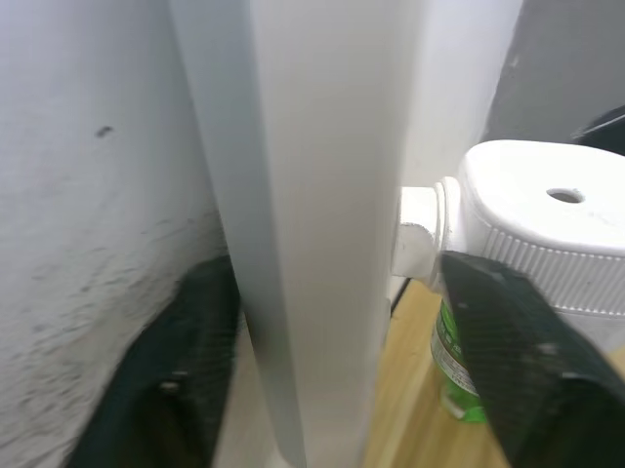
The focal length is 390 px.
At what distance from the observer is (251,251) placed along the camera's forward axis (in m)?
0.069

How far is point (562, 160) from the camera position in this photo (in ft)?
0.377

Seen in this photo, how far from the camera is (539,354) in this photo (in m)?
0.062

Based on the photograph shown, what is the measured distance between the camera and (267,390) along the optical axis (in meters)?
0.098

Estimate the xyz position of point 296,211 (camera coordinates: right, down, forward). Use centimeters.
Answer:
(-0.2, -0.3, 6.1)

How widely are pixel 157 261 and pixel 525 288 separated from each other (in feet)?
0.257

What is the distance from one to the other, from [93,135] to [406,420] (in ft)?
1.120

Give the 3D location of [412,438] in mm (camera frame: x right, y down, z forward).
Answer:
(84, 172, 321)

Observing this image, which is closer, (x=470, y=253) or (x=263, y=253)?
(x=263, y=253)

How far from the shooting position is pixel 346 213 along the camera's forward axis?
66 millimetres

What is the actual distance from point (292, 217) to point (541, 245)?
2.29 inches

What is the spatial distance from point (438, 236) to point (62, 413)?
3.90 inches

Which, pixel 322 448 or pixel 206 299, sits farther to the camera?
pixel 322 448

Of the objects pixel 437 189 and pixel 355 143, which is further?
pixel 437 189

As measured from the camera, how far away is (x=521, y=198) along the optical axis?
9.8 centimetres

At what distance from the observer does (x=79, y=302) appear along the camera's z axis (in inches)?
3.03

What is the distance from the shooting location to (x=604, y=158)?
117mm

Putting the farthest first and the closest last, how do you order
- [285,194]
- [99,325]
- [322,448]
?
[322,448] > [99,325] > [285,194]

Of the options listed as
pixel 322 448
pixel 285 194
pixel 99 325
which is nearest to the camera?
pixel 285 194

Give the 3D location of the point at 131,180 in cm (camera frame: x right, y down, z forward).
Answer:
(-3.7, -1.1, 7.8)

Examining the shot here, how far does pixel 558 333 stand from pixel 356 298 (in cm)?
3.5

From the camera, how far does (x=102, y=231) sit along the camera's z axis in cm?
7.6
